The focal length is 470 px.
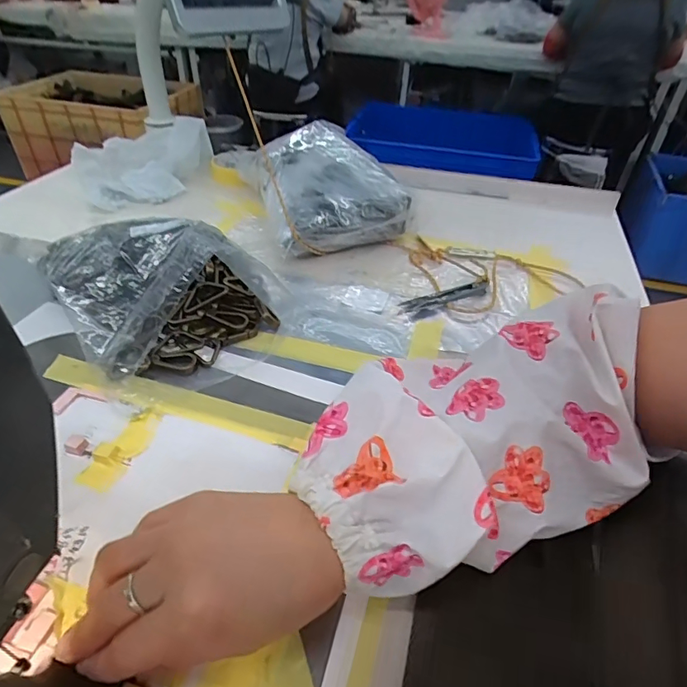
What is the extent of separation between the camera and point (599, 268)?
752 mm

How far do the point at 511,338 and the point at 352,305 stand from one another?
195mm

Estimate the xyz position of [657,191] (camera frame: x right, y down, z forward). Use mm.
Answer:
(1285, -620, 1938)

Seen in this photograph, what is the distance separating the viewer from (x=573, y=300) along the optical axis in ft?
0.983

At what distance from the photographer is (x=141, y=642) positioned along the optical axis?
0.188 m

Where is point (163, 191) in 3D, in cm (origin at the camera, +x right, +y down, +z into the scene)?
(-24.5, -20.7, 64.3)

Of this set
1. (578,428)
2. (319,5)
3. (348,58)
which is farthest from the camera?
(348,58)

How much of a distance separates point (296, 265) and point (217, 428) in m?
0.222

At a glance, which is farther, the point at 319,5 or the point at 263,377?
the point at 319,5

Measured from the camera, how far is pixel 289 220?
486 millimetres

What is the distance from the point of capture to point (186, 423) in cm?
32.8

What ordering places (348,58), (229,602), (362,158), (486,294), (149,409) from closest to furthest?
(229,602)
(149,409)
(486,294)
(362,158)
(348,58)

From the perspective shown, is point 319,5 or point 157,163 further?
point 319,5

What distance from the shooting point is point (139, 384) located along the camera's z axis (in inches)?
13.95

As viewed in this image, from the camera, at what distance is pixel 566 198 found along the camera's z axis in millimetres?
667

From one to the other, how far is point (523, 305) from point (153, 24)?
0.570 m

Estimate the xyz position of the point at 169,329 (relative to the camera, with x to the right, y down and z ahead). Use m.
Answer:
(-0.145, -0.011, 0.395)

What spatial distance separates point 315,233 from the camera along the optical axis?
50.2cm

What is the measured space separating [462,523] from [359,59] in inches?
108.52

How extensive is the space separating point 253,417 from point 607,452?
219mm

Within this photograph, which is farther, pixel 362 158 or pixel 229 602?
pixel 362 158

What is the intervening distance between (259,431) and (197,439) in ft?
0.135

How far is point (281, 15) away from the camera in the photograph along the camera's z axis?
54.1cm
